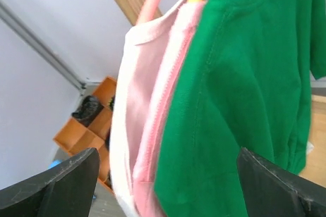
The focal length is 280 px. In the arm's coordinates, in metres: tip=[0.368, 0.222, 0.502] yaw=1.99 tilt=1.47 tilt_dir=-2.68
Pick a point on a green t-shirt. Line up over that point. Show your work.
Green t-shirt: at (245, 126)
Spot straight below the gripper: (191, 183)
Offset right in the picture ≈ 0.039 m
Offset up in the picture ≈ 0.065 m
Picture right, in the arm's axes = (cos(yaw), sin(yaw)) = (cos(1.99), sin(1.99)) = (-0.407, 0.913)
Picture up, in the arm's axes = (-sin(yaw), cos(yaw)) = (-0.913, -0.407)
Move = offset right × picture right + offset up × picture up = 0.039 × (-0.407, 0.913) + 0.065 × (-0.913, -0.407) = (-0.075, 0.009) m
Goal = tip + move = (0.368, 0.222) + (-0.075, 0.009) = (0.293, 0.231) m
Length of the move = √((-0.075)² + 0.009²) = 0.076 m
Already lined up (within 0.02 m)? 0.076 ≥ 0.02, so no
